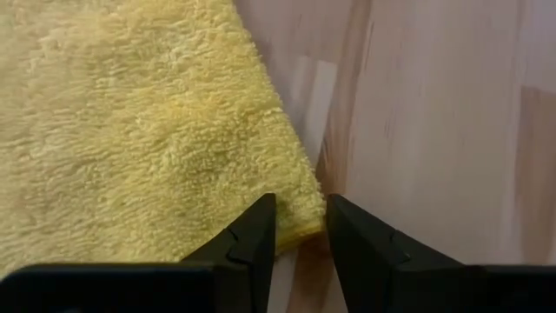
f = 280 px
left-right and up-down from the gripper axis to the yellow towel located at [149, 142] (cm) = 6 to the left / 2 up
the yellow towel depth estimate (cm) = 11
